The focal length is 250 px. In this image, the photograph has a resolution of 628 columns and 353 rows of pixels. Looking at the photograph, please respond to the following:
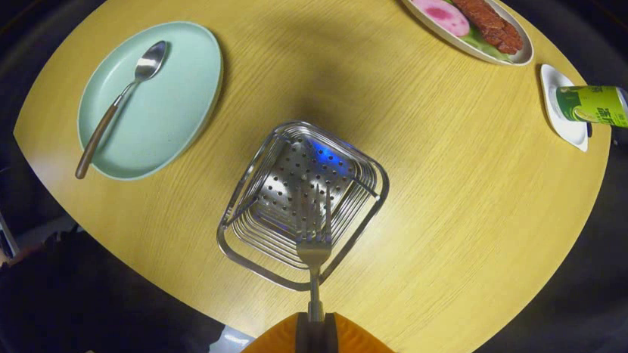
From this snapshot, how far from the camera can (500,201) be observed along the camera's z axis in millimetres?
229

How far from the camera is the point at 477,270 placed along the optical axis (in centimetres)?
23.7

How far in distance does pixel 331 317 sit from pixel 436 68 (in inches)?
10.95

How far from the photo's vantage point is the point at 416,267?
240 millimetres

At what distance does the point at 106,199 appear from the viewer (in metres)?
0.241

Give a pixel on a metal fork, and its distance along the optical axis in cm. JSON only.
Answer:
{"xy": [315, 252], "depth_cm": 15.9}

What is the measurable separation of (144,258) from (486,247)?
428 millimetres

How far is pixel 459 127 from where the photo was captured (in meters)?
0.225

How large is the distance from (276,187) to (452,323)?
12.38 inches

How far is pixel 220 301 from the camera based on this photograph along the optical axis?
0.808 ft

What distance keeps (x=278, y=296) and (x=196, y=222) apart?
0.431 feet

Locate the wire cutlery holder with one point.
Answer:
(253, 255)

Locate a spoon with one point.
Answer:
(100, 134)

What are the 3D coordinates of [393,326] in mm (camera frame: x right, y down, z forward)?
(103, 214, 248)

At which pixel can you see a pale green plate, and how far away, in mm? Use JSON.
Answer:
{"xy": [173, 119], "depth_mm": 225}

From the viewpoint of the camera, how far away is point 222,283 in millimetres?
245

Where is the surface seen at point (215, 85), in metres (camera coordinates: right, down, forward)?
(-0.089, -0.100, 0.203)

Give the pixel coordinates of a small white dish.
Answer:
(557,128)

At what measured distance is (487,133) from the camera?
223mm

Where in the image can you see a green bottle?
(600, 106)

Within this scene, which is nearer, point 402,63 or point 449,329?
point 402,63

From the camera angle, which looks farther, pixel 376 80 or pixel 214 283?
pixel 214 283
